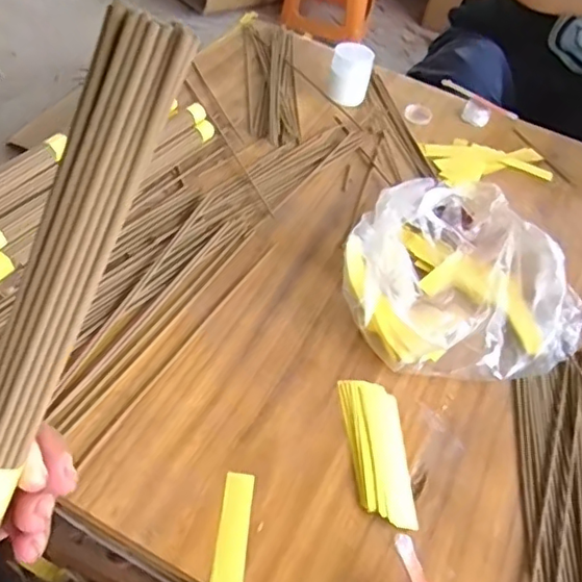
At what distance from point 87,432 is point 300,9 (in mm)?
1805

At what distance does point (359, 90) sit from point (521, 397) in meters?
0.476

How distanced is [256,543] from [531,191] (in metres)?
0.571

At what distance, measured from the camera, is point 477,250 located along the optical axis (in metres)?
0.635

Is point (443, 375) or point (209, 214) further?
point (209, 214)

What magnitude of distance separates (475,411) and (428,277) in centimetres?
14.7

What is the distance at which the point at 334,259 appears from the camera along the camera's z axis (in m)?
0.638

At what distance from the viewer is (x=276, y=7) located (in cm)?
198.7

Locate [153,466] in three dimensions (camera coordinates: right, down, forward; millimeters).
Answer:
(-102, 131, 456)

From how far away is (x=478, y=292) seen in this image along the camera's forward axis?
1.898ft

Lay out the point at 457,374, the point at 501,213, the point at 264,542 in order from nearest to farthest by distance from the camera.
the point at 264,542 < the point at 457,374 < the point at 501,213

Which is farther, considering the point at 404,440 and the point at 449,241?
the point at 449,241

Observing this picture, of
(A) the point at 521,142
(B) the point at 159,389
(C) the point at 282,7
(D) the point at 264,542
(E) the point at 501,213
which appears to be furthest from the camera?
(C) the point at 282,7

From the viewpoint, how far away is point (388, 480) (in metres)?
0.473

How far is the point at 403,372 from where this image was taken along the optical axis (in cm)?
54.9

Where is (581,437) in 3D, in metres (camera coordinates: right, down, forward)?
(0.246, 0.124, 0.524)

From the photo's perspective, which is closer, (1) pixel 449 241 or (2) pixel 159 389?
(2) pixel 159 389

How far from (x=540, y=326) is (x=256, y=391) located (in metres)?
0.274

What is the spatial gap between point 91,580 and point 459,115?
0.800m

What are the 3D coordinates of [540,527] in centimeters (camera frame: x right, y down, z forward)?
(18.9, 17.9, 46.7)

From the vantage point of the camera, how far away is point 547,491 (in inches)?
19.20

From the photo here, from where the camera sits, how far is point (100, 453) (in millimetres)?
454

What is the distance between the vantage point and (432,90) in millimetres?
908
